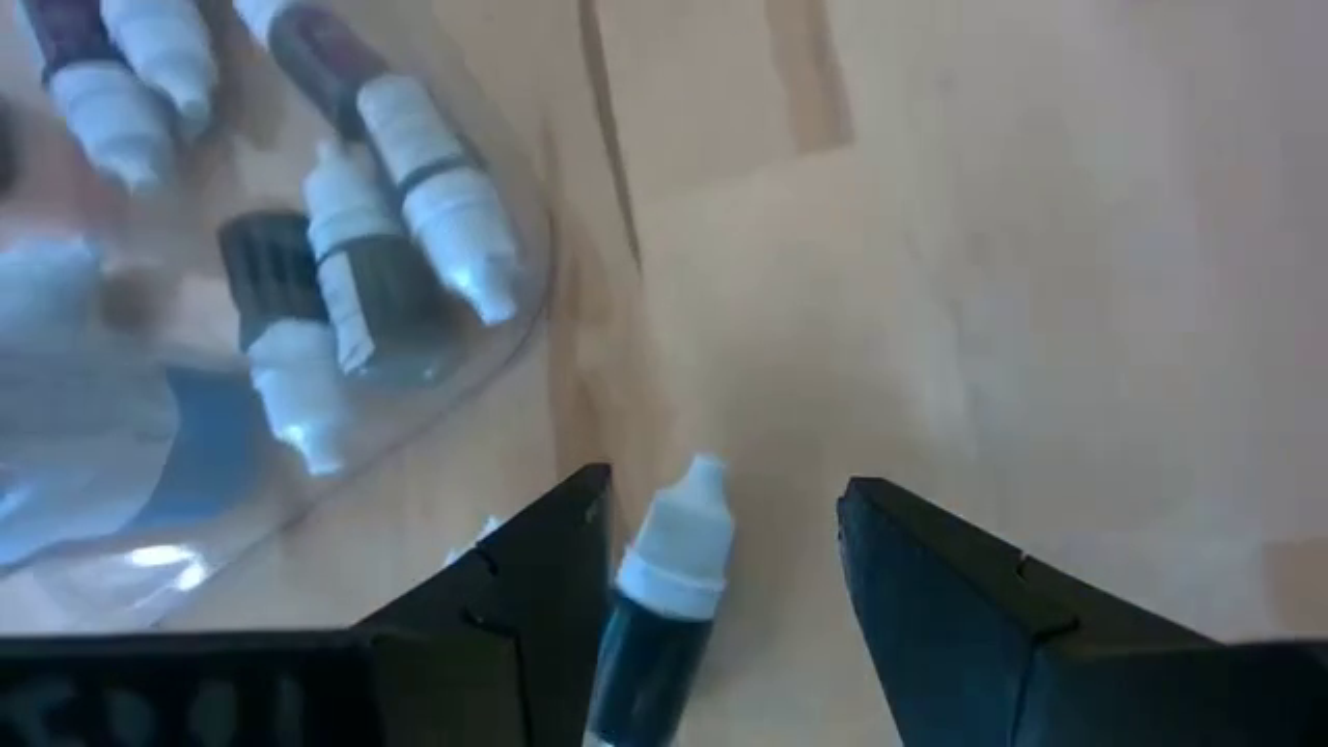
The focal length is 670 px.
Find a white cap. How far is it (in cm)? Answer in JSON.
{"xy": [671, 571], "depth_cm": 11.4}
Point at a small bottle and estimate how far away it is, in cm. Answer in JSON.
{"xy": [108, 106], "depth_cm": 14.3}
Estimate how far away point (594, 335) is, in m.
0.139
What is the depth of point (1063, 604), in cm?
6.4
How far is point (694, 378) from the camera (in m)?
0.133
